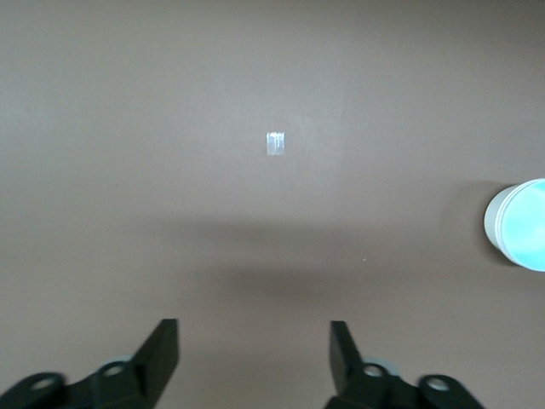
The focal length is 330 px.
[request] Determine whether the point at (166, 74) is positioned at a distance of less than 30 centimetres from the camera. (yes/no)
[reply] no
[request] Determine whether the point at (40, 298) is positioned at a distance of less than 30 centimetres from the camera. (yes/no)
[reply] no
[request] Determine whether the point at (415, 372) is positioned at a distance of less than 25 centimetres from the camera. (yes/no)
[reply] no
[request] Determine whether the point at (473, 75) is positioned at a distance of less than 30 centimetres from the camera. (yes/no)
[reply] no
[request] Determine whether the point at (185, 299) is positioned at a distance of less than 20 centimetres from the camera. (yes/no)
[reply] no
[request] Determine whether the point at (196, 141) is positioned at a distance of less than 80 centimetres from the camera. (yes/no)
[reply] yes
